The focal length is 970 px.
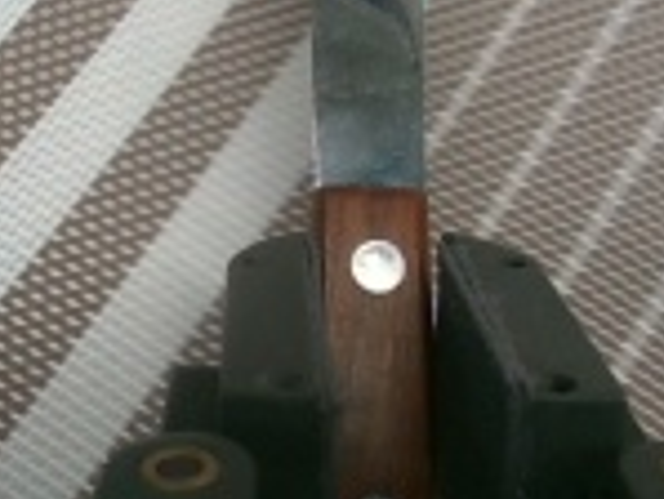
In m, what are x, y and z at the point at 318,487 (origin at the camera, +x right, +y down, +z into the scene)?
(-0.001, 0.018, 0.075)

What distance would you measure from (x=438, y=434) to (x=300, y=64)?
2.59 inches

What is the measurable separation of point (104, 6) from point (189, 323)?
48 millimetres

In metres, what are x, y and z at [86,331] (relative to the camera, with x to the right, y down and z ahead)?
(-0.032, 0.011, 0.125)

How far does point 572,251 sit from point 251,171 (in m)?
0.046

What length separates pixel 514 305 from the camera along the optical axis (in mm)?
87

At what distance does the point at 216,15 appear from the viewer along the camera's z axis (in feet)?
0.459

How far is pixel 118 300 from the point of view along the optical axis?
0.416 ft

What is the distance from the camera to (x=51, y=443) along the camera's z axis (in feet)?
0.397

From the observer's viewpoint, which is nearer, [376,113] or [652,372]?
[376,113]

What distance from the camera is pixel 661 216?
0.141 meters

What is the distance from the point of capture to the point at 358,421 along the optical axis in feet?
0.302

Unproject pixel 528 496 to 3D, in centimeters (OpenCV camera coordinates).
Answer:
(1.5, 1.9, 7.5)

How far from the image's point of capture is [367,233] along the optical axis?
0.098 meters

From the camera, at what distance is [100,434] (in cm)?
12.2

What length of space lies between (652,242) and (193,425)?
83 millimetres

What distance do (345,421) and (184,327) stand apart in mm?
41

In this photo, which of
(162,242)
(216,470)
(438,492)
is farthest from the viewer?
(162,242)

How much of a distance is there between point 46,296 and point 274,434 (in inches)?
2.42

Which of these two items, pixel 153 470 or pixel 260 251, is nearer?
pixel 153 470

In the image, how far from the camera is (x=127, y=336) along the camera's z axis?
0.413 ft

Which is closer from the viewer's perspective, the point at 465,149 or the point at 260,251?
the point at 260,251

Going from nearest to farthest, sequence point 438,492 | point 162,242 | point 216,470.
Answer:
point 216,470 < point 438,492 < point 162,242
